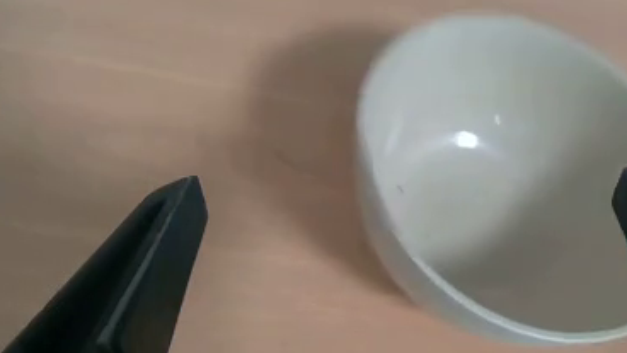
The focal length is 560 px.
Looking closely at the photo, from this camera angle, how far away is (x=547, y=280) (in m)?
0.225

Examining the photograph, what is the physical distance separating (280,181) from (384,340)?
0.268 feet

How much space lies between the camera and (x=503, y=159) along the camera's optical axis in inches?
10.22

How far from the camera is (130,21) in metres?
0.277

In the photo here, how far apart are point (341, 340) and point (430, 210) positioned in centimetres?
7.5

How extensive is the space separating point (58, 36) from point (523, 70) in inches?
8.21

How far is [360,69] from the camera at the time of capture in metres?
0.288

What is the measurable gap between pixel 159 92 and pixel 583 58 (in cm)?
18.8

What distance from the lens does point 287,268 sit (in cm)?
22.8

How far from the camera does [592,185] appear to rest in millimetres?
233

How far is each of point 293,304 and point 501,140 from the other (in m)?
0.125

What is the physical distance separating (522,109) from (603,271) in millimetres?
85

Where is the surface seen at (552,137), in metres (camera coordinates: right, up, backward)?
(0.110, 0.018, -0.248)

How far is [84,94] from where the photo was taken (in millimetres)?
253

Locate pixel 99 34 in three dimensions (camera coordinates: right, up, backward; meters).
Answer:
(-0.096, 0.064, -0.270)

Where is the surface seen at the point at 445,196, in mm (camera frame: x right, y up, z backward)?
(62, -10, -256)

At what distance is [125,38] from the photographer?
271 millimetres

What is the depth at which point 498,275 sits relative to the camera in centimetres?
23.8
